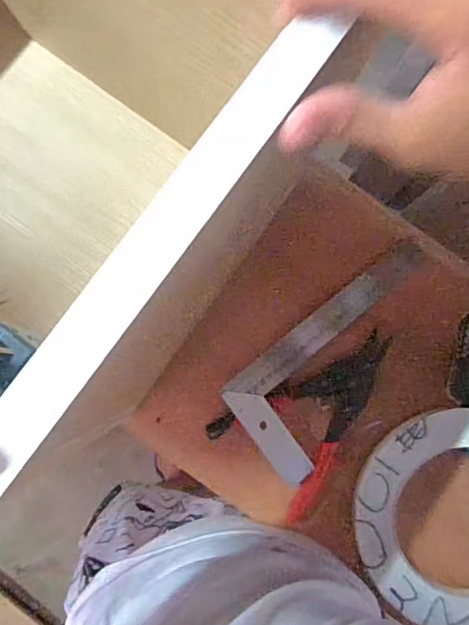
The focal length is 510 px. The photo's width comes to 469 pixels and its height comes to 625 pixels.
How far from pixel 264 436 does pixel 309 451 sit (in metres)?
0.06

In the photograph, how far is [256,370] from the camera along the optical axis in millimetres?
571

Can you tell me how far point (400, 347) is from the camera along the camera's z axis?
61.0 cm

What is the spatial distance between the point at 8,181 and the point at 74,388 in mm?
449

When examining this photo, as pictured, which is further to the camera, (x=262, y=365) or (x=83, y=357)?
(x=262, y=365)

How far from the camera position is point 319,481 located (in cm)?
57.1

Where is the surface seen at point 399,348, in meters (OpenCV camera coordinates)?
(0.197, 0.043, 0.610)

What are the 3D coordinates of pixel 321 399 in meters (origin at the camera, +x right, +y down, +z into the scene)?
(0.100, 0.100, 0.588)

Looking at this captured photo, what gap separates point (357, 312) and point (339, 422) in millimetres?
131

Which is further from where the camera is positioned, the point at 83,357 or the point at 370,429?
the point at 370,429

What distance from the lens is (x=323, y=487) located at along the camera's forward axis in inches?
22.44

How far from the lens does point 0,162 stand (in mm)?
568

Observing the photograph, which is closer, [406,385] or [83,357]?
[83,357]

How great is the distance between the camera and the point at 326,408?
588 millimetres

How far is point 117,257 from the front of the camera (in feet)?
0.67

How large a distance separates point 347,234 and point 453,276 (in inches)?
5.33

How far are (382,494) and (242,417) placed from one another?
18.0cm

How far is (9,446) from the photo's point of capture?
191 mm

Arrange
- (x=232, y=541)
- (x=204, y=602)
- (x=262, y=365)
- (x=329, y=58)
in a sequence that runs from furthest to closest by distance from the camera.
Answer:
1. (x=262, y=365)
2. (x=232, y=541)
3. (x=204, y=602)
4. (x=329, y=58)

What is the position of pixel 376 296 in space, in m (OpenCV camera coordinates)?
(0.169, -0.020, 0.606)

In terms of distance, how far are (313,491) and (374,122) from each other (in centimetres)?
45.5

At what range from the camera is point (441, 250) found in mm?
613

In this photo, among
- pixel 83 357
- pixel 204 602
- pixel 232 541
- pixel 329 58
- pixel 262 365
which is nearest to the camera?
pixel 83 357
